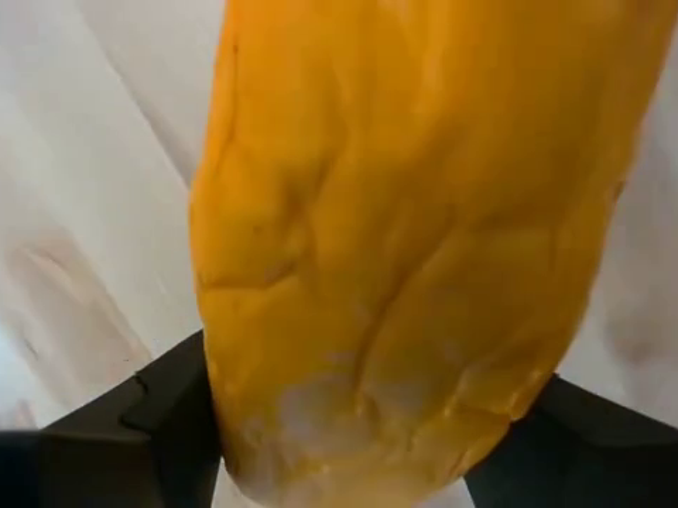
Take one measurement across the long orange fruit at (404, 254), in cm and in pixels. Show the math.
Physical size ≈ 5.8 cm
Endpoints: (192, 254), (601, 254)
Apparent size = 601 - 192 = 409 px
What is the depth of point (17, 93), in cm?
13.7
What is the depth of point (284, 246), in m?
0.061
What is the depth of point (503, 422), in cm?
6.8
